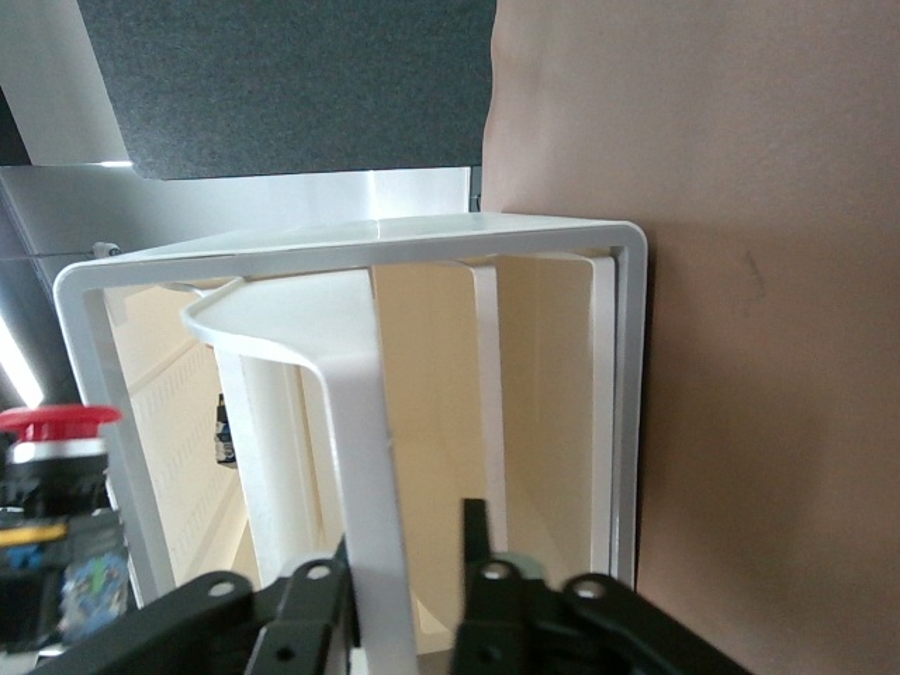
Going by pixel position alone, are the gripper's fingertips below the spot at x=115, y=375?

Yes.

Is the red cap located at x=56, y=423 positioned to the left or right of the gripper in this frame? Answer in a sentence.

Horizontally, the red cap located at x=56, y=423 is offset from the gripper to the left.

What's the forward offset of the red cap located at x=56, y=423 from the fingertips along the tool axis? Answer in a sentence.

The forward distance from the fingertips along the gripper's axis to the red cap located at x=56, y=423 is 8.9 cm.

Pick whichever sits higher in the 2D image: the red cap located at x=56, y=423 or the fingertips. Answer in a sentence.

In the 2D image, the red cap located at x=56, y=423 appears higher than the fingertips.

